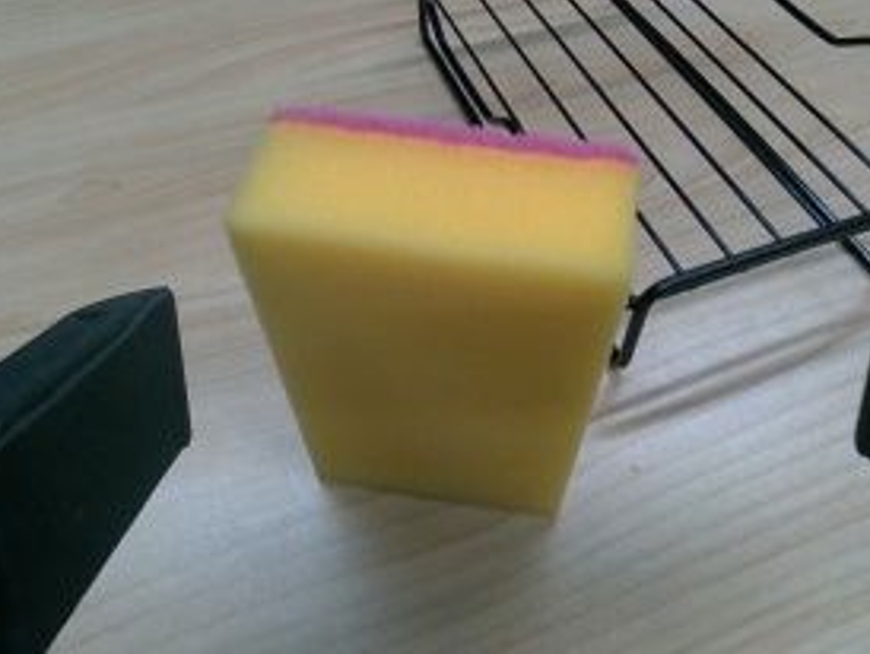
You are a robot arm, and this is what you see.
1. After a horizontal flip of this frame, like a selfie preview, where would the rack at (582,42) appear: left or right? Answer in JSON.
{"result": "left"}
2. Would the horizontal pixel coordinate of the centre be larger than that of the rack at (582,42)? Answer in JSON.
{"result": "no"}
